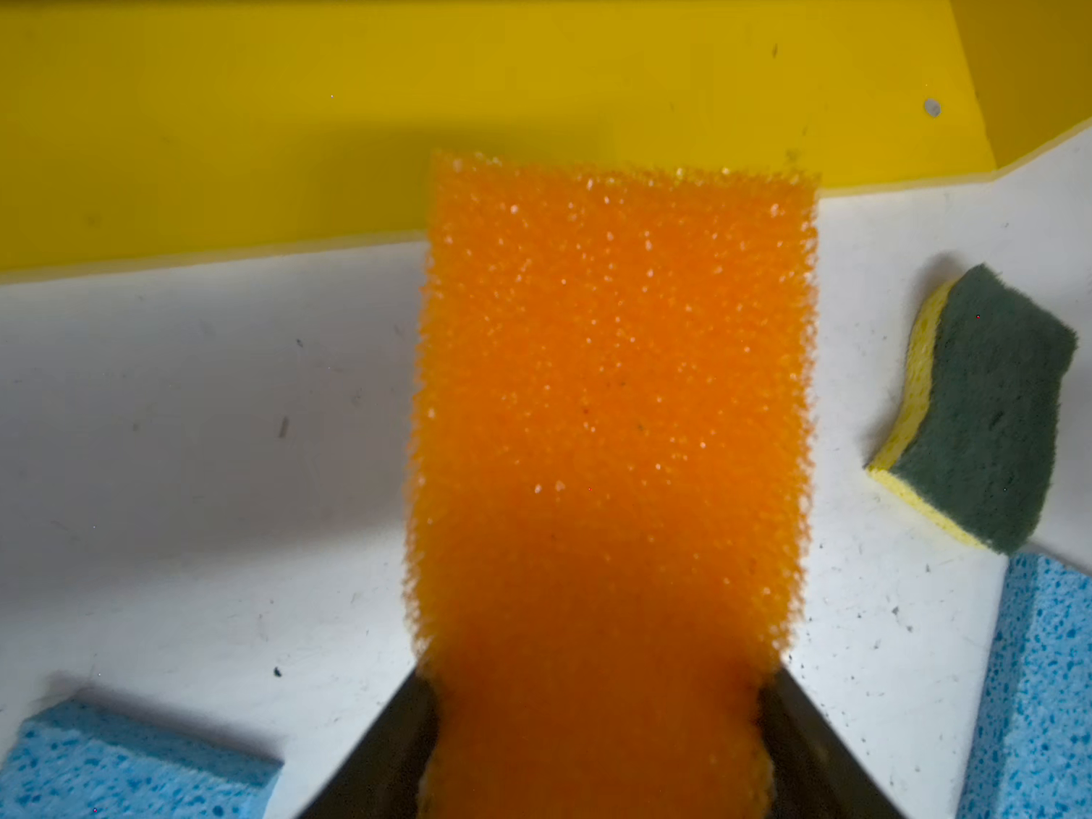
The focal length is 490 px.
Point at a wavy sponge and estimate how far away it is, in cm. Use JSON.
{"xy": [967, 459], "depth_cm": 21.7}
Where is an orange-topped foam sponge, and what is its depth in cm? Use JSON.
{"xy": [609, 482], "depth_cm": 7.6}
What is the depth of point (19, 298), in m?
0.18
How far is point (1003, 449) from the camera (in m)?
0.22
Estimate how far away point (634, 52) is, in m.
0.23
